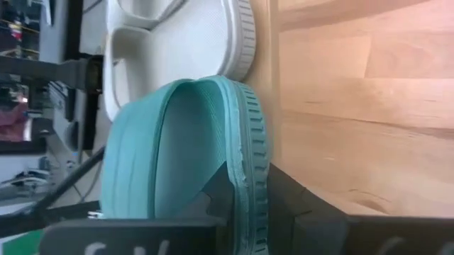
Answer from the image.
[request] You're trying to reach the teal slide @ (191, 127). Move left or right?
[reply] Confirmed: left.
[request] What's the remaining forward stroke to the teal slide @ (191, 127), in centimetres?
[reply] I'd say 3.6 centimetres.
